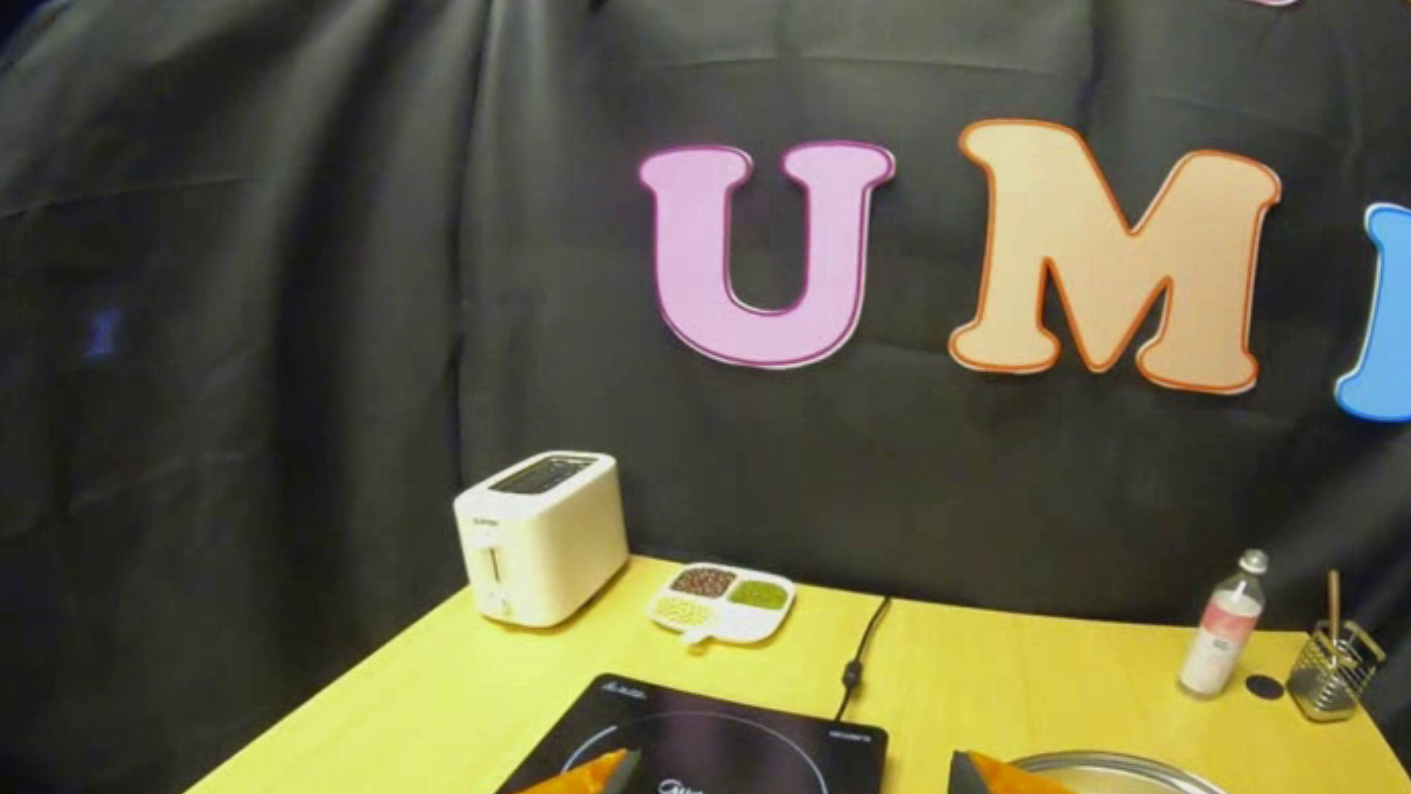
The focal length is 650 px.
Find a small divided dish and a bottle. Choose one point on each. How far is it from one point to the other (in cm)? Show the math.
Small divided dish: at (721, 600), depth: about 75.4 cm
Bottle: at (1225, 624), depth: about 54.8 cm
Offset in the image plane: about 52.7 cm
Depth offset = 75.4 - 54.8 = 20.6 cm
Total distance = sqrt(offset in the image plane^2 + depth offset^2) = sqrt(52.7^2 + 20.6^2) = 56.6 cm
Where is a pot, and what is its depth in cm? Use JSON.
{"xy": [1129, 790], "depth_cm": 39.5}
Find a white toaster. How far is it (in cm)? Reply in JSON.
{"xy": [541, 533], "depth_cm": 64.1}
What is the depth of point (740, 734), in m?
0.47
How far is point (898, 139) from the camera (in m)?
0.60
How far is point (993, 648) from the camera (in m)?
0.69
